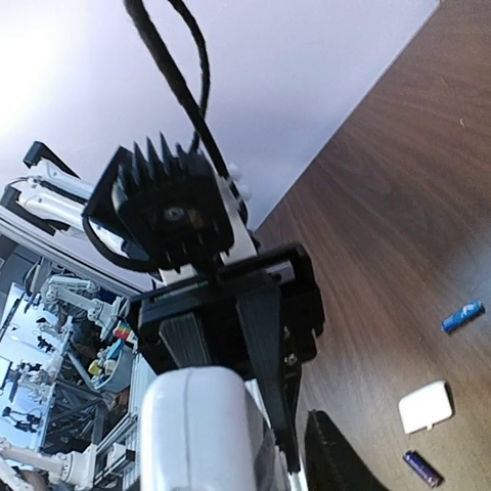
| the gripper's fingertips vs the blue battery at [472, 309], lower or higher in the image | lower |
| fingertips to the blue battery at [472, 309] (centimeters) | 26.4 |
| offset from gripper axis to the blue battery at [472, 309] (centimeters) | 19.9 to the right, 7.3 down |
